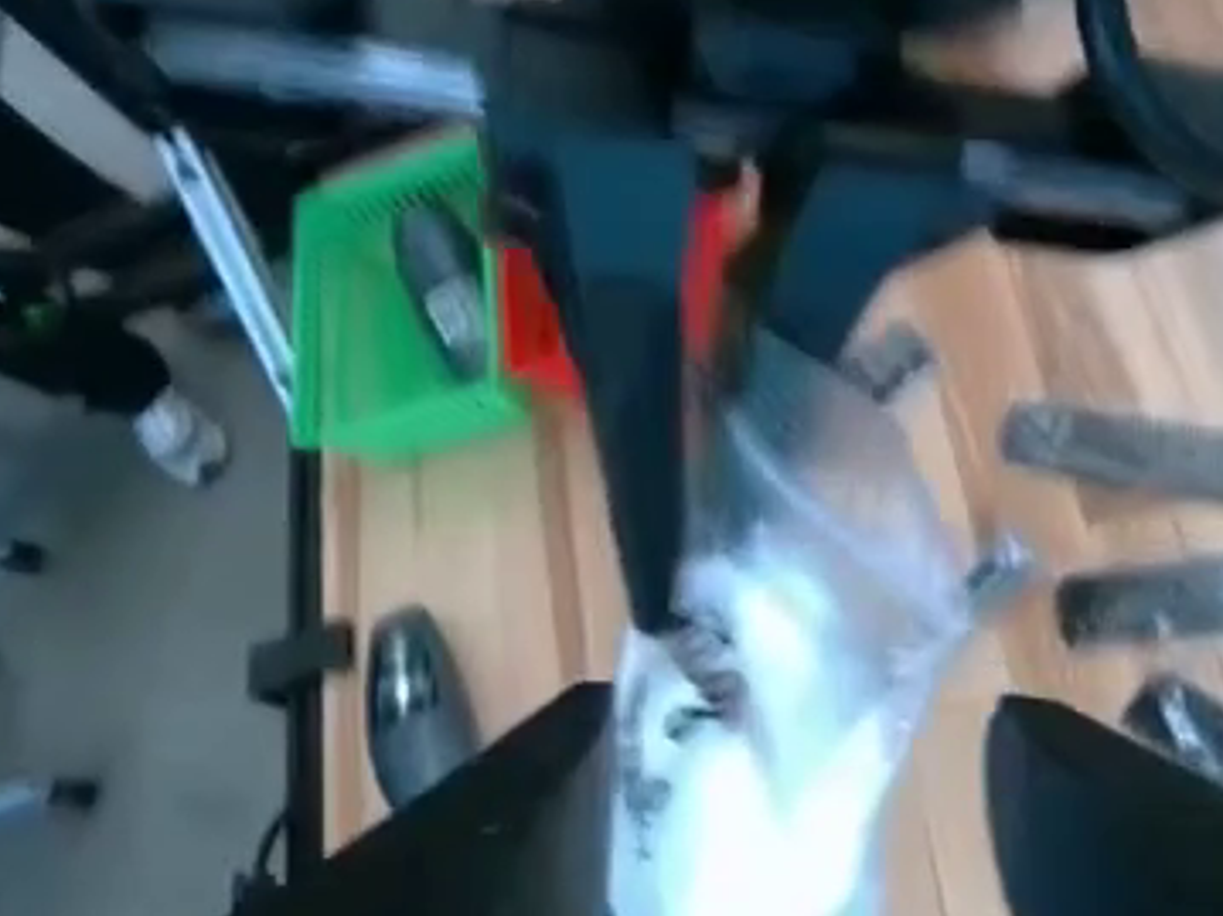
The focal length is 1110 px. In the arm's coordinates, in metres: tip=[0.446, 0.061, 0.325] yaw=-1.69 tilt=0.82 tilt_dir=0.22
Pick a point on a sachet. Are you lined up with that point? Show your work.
Sachet: pixel (778, 720)
Where the gripper would land, going straight down: (873, 790)
Offset right in the picture ≈ -0.011 m
Offset up in the picture ≈ 0.010 m
Picture right, in the arm's axes = (cos(yaw), sin(yaw)) = (cos(-1.69), sin(-1.69)) = (-0.119, -0.993)
Picture up, in the arm's axes = (-sin(yaw), cos(yaw)) = (0.993, -0.119)
Move = offset right × picture right + offset up × picture up = -0.011 × (-0.119, -0.993) + 0.010 × (0.993, -0.119) = (0.011, 0.010) m
Goal = tip + move = (0.446, 0.061) + (0.011, 0.010) = (0.457, 0.071) m
Distance to move = √(0.011² + 0.010²) = 0.015 m
Lined up (within 0.02 m)? 0.015 < 0.02, so yes
